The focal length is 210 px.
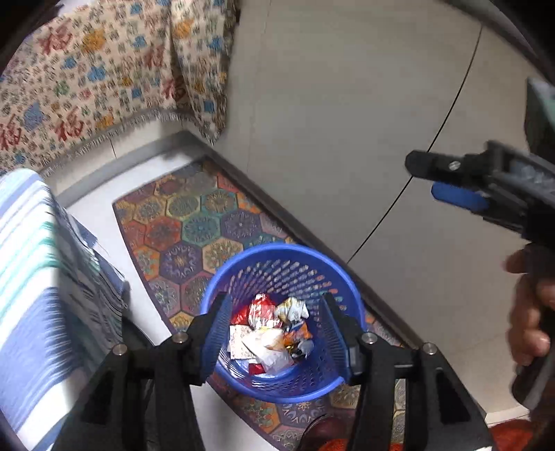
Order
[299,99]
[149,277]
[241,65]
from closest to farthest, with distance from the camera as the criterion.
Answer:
1. [299,99]
2. [241,65]
3. [149,277]

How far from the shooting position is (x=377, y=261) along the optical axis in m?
0.443

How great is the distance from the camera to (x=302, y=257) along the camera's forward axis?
0.355 meters

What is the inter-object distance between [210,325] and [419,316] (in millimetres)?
524

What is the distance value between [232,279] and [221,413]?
1.138ft

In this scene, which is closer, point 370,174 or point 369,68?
point 369,68

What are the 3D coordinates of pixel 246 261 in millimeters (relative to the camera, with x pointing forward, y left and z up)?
(345, 46, -37)

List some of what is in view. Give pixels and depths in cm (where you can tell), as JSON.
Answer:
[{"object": "striped cloth", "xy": [31, 278]}, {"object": "blue basket", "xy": [283, 323], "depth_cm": 44.0}, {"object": "hexagon-patterned mat", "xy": [194, 222], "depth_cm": 66.5}]

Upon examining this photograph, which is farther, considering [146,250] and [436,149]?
[146,250]

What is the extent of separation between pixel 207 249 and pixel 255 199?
0.266m

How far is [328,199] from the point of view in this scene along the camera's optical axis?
0.471 meters

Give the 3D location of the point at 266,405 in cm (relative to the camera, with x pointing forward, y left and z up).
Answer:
(39.1, 1.8, -39.4)

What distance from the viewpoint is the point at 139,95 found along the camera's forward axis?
20.98 inches

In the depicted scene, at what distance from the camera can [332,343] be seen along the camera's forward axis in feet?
0.282

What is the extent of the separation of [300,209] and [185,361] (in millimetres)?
526

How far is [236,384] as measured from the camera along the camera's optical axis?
21.8cm

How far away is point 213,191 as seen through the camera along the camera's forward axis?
760mm

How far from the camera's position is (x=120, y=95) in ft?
1.549
